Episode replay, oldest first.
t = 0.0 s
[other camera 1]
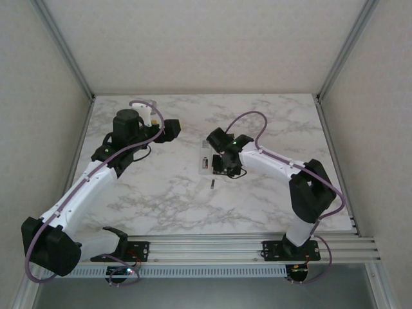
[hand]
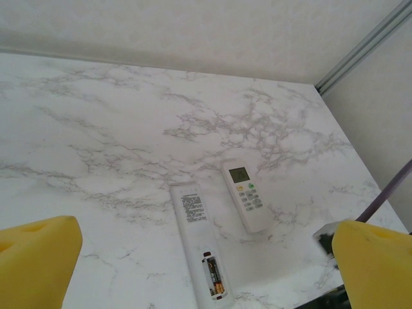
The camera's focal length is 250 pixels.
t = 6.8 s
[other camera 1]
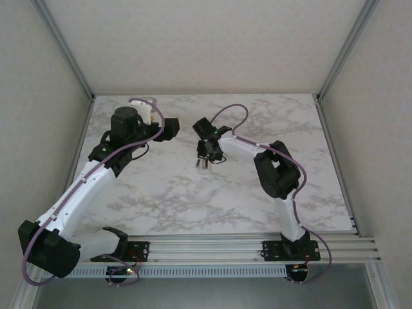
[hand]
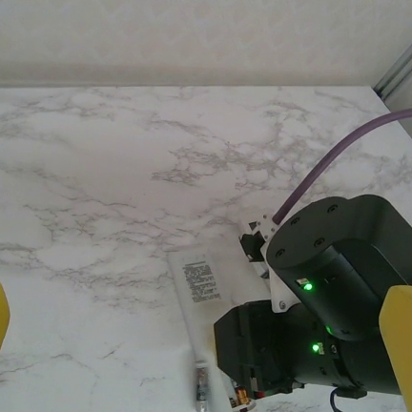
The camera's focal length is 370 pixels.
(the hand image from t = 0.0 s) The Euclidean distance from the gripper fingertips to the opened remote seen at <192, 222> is 28.3 centimeters.
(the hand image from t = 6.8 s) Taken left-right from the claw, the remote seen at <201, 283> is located 0.6 centimeters right.
